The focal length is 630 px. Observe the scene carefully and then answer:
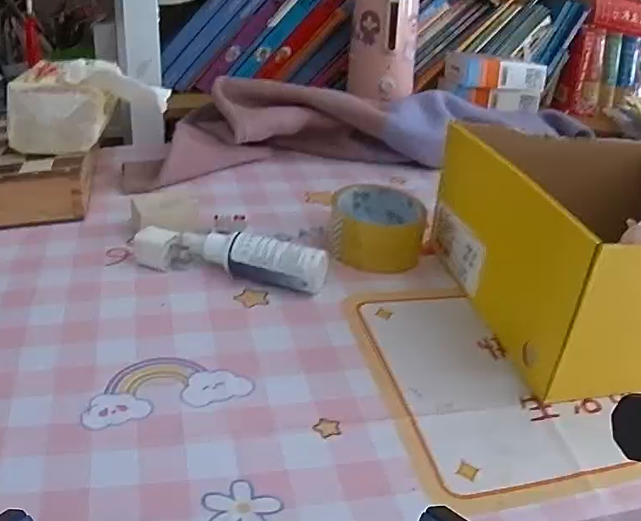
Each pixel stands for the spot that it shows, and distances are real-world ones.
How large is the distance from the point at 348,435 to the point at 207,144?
42.2 cm

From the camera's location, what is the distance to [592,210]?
593 millimetres

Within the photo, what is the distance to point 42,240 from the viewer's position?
536 millimetres

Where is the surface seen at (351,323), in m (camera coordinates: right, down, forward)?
(0.023, 0.045, 0.459)

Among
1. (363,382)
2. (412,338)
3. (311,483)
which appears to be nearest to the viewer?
(311,483)

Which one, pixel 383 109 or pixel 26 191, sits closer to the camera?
pixel 26 191

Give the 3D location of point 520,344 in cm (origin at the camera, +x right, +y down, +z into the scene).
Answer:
(14.0, 5.5, 42.4)

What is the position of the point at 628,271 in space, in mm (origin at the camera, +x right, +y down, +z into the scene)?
(187, 1, 352)

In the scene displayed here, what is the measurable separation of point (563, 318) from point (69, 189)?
43.6cm

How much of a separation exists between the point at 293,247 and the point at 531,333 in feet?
0.612

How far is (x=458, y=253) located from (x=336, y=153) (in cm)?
27.9

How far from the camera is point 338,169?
73.1cm

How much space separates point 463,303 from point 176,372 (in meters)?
0.234

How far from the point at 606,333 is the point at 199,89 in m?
0.646

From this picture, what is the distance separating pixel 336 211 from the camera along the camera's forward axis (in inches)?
20.82

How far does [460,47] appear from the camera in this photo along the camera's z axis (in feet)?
2.865

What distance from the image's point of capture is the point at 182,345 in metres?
0.417

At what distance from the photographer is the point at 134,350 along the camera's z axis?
0.408 metres

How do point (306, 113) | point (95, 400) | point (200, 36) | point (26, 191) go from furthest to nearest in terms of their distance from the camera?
point (200, 36) > point (306, 113) > point (26, 191) > point (95, 400)

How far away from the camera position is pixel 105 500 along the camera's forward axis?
0.975 feet

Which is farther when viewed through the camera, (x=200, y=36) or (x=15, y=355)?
(x=200, y=36)

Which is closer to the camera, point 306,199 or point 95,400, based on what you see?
point 95,400

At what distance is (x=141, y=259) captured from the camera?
0.501 m
